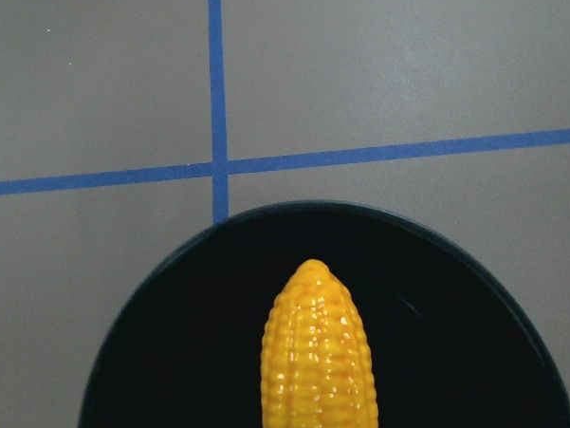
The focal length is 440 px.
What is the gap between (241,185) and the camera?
0.281 m

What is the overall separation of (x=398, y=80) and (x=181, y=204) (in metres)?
0.168

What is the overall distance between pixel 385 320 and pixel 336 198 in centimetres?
8.0

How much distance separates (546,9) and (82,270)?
36.1cm

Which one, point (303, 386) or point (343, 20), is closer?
point (303, 386)

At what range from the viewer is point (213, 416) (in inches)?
8.87

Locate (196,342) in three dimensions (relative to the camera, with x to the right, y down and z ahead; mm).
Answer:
(-46, 67, 228)

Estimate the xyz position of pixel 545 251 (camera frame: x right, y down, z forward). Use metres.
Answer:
(0.151, 0.022, 0.255)

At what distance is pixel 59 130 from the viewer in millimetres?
304

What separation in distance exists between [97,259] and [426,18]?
0.916 feet

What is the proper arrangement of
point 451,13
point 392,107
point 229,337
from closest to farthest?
point 229,337
point 392,107
point 451,13

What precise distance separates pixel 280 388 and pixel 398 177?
0.167 m

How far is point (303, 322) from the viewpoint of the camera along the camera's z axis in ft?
0.520

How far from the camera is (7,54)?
329 mm

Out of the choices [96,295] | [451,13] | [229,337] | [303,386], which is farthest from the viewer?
[451,13]

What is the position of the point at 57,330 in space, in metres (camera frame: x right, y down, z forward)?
(-0.136, 0.070, 0.258)

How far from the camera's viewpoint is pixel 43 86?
0.317m

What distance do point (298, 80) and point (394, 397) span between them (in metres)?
0.209

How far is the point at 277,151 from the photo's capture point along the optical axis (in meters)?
0.288

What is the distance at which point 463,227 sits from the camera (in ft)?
0.863

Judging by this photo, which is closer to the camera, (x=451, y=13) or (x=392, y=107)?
(x=392, y=107)

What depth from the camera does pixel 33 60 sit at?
326 millimetres
